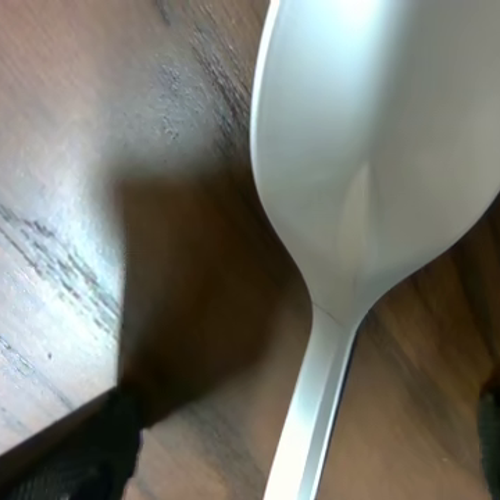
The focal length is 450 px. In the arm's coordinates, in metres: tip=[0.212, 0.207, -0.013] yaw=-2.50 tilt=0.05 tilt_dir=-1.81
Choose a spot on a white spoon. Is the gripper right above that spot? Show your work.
White spoon: pixel (402, 82)
Going straight down, the gripper lands at: (300, 410)
Error right in the image ≈ 0.014 m
Error up in the image ≈ 0.066 m
Image right, in the arm's axes = (cos(yaw), sin(yaw)) = (cos(-2.50), sin(-2.50)) = (-0.801, -0.598)
Image up, in the arm's axes = (-sin(yaw), cos(yaw)) = (0.598, -0.801)
Move = error right × image right + error up × image up = 0.014 × (-0.801, -0.598) + 0.066 × (0.598, -0.801) = (0.028, -0.061) m
Target = tip + move = (0.212, 0.207) + (0.028, -0.061) = (0.240, 0.146) m
Distance to move = √(0.028² + (-0.061)²) = 0.067 m
Lined up (within 0.02 m)? 0.067 ≥ 0.02, so no
